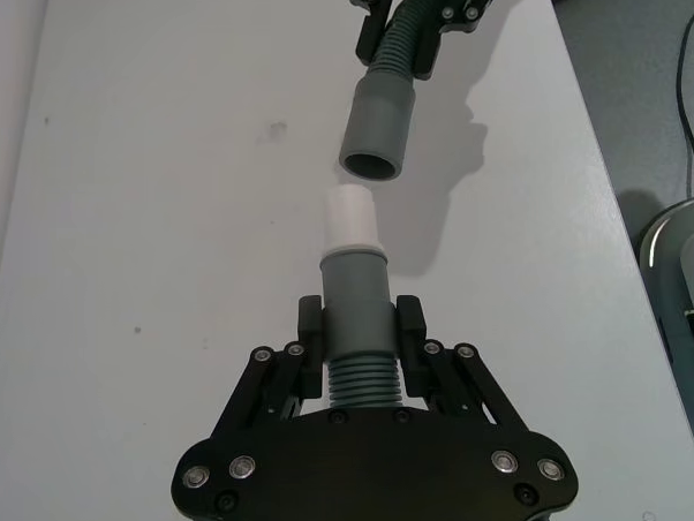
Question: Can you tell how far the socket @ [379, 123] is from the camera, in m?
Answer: 0.180 meters.

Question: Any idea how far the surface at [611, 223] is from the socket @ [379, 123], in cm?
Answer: 13.9 centimeters.

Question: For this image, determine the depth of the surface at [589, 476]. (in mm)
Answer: 207 millimeters.

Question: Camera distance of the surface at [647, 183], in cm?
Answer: 81.9 centimeters.

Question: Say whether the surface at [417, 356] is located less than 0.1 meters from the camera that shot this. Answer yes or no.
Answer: No.

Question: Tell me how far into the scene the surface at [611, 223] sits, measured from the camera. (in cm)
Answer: 23.3 centimeters.

